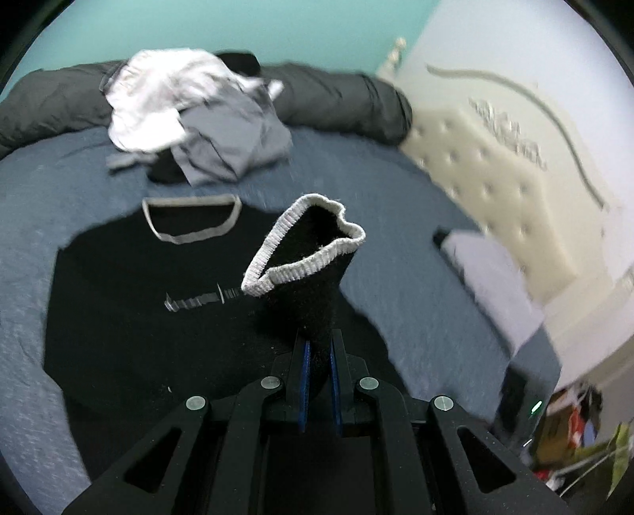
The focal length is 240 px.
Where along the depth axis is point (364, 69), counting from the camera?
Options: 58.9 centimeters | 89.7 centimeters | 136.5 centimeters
89.7 centimeters
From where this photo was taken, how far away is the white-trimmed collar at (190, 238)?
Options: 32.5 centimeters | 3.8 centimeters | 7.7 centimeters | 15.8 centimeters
32.5 centimeters
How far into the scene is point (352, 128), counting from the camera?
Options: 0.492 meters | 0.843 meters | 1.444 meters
0.843 meters
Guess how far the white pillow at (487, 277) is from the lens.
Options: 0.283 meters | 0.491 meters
0.491 meters
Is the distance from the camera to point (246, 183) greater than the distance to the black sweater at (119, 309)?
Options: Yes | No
Yes
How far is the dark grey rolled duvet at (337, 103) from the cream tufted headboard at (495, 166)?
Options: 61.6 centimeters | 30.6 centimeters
61.6 centimeters
